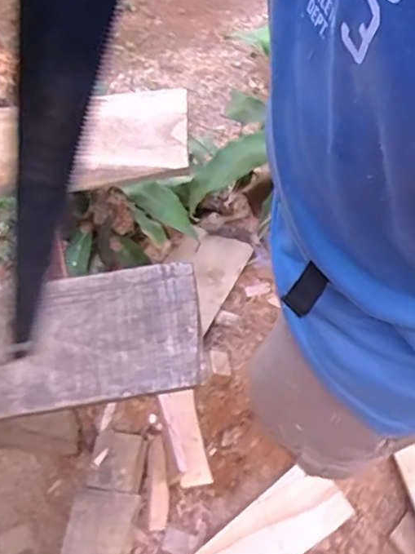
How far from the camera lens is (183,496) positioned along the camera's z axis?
1.254m

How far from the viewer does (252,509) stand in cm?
120.1

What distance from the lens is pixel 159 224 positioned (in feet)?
4.718

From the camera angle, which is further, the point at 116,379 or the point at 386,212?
the point at 116,379

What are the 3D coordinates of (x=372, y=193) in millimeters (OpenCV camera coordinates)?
(92, -47, 311)

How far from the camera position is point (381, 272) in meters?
0.371

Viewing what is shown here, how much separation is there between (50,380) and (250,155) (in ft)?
1.931

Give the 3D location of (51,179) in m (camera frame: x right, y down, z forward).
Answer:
(-0.113, -0.074, 0.430)

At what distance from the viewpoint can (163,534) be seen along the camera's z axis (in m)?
1.228

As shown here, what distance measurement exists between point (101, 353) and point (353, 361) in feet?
1.086

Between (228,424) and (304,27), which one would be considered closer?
(304,27)

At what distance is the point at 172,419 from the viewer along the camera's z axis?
1.289m

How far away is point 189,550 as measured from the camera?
120.8 centimetres

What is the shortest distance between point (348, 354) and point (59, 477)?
93.3 cm

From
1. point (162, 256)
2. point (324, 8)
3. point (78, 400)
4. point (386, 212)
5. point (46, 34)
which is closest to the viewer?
point (324, 8)

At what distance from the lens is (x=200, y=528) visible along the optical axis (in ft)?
4.017

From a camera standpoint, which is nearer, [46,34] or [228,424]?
[46,34]

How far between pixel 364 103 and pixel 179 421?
1099mm

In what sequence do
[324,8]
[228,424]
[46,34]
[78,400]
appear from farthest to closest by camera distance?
[228,424] > [78,400] > [46,34] > [324,8]

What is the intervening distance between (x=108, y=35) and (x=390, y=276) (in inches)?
10.17

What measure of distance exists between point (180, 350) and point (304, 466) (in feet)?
0.634

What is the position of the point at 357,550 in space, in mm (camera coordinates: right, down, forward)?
(298, 524, 1194)

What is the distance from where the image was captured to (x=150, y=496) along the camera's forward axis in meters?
1.244
